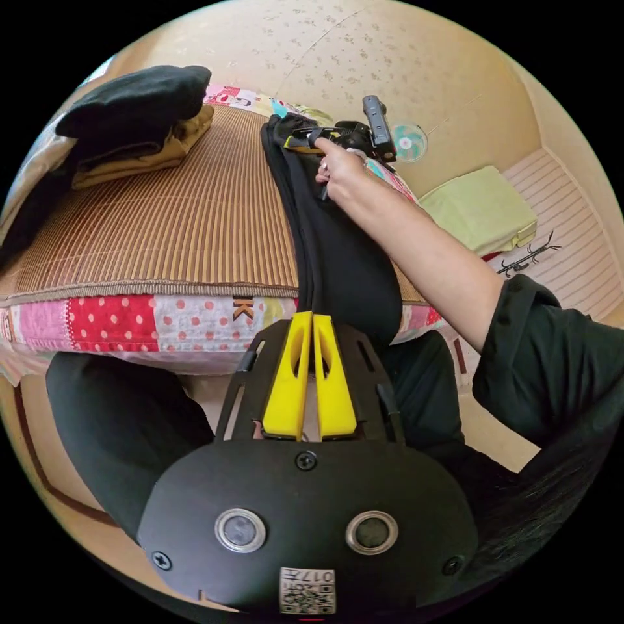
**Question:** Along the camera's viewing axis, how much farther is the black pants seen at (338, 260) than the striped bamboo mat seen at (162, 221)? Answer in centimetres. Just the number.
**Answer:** 11.8

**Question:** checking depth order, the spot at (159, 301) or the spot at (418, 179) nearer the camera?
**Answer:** spot at (159, 301)

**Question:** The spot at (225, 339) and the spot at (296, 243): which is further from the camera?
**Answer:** spot at (296, 243)

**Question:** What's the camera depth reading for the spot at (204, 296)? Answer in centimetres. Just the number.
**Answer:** 16.7

